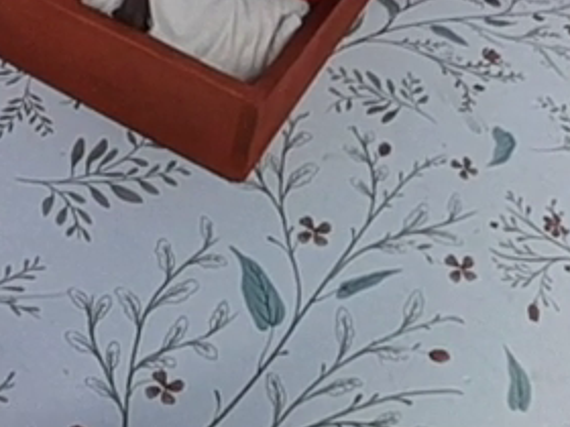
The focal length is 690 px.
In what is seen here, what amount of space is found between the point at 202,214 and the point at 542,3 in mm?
271

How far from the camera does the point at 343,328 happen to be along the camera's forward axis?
0.253m

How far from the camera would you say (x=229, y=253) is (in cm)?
26.2

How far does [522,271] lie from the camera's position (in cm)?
28.3

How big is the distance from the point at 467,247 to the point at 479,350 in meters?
0.047

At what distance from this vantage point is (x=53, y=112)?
0.923 feet

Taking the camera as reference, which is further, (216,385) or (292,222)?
(292,222)

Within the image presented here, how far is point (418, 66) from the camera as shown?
0.343m

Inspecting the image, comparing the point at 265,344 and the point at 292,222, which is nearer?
the point at 265,344

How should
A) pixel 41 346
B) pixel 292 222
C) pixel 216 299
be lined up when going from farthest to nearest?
pixel 292 222 > pixel 216 299 > pixel 41 346

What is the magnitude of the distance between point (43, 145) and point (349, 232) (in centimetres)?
12.9

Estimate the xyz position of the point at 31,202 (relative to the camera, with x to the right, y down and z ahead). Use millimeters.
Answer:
(-97, -3, 256)

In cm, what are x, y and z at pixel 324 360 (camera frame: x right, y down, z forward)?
(1.4, 5.3, 24.5)

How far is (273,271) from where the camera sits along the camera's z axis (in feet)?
0.857

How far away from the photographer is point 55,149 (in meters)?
0.272

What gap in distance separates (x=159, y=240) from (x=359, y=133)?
0.346ft

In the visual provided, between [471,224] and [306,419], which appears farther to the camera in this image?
[471,224]

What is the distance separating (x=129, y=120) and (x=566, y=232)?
19.9 centimetres

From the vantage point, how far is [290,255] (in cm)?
26.6

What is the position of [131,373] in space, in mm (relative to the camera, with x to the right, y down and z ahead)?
(-52, 54, 228)

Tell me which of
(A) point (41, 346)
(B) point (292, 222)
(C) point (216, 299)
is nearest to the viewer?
(A) point (41, 346)

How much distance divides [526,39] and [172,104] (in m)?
0.225

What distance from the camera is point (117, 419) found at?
21.8 centimetres
